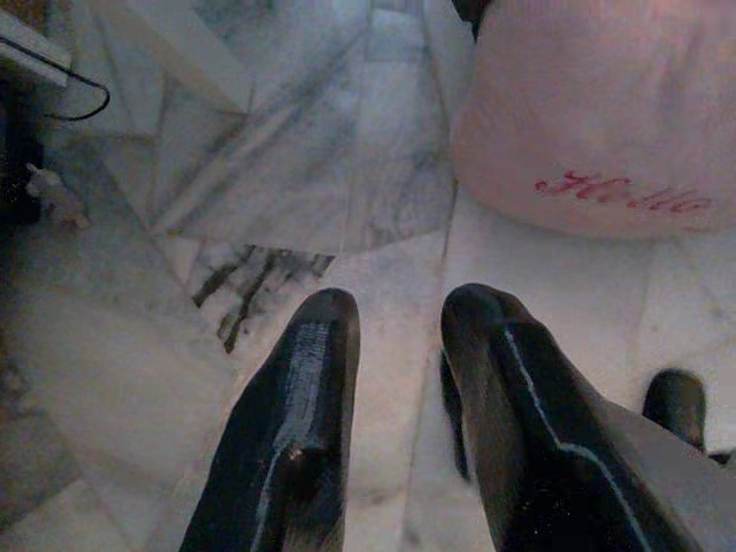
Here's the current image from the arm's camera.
For my depth test, please say which of the marbled tile floor at (289,151) and pixel (222,67) is the farther object.
Options: pixel (222,67) | the marbled tile floor at (289,151)
the marbled tile floor at (289,151)
Has pixel (390,386) got more than 140 centimetres of space between it and the camera?
Options: Yes | No
No
i need the depth for pixel (137,508)
Options: 47.4 centimetres | 68.7 centimetres
68.7 centimetres
Let me know the depth of pixel (511,280).
Options: 40.4 centimetres | 62.7 centimetres
62.7 centimetres
Give me the depth of pixel (296,243).
Options: 31.6 centimetres | 66.3 centimetres
66.3 centimetres
